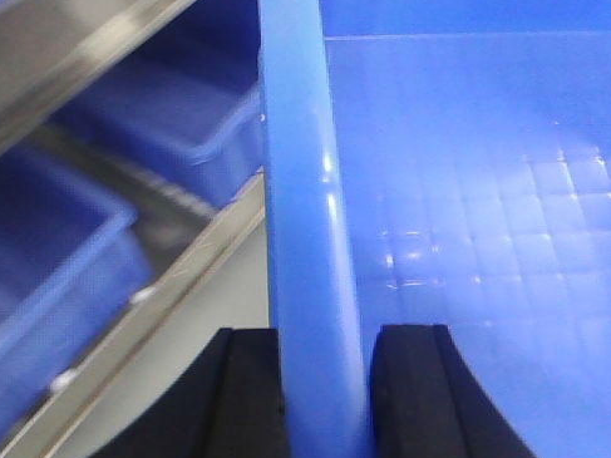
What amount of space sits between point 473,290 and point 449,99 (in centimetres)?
11.2

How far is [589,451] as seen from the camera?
263mm

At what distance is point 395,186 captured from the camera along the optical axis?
317 mm

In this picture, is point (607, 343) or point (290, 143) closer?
point (290, 143)

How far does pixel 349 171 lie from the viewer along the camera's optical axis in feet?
1.055

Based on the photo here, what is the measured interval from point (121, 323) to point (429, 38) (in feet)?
2.210

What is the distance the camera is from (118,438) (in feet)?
0.262

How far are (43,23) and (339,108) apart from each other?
24.5cm

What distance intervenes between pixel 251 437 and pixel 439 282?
0.220m

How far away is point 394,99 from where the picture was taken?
33.5cm

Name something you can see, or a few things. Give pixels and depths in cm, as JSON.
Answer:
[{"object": "blue bin", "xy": [538, 229], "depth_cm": 30.3}]

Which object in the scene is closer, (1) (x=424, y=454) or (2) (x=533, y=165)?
(1) (x=424, y=454)

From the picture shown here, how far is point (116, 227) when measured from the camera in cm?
77.1

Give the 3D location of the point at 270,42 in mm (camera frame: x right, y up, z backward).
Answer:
(-8, 41, -131)

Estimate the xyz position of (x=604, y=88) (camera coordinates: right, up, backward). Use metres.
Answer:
(0.171, 0.081, -0.346)

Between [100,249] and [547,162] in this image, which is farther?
[100,249]

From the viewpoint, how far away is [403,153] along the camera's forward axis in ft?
1.067

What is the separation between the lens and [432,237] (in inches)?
11.98
